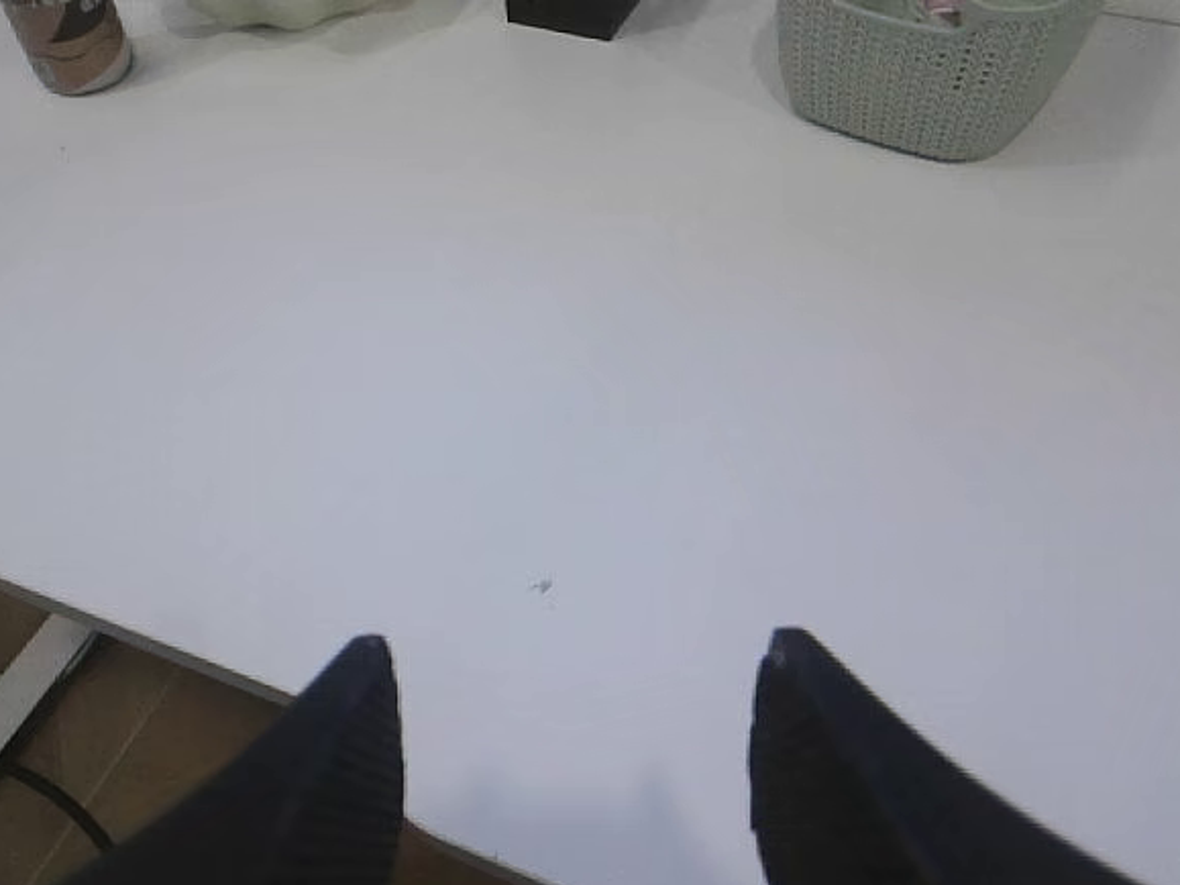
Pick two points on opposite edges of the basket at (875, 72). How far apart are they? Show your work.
True size ≈ 13.4 cm
Opposite edges: (785, 80), (1058, 80)
Apparent size = 1058 - 785 = 273 px
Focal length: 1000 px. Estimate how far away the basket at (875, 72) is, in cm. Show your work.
Distance from the camera = focal length · true size / apparent size = 1000 · 13.4 / 273 = 49.1 cm
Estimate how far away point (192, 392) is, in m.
0.445
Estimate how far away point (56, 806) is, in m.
1.096
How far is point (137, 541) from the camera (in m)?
0.398
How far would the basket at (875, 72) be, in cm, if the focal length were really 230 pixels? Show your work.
Distance from the camera = focal length · true size / apparent size = 230 · 13.4 / 273 = 11.3 cm
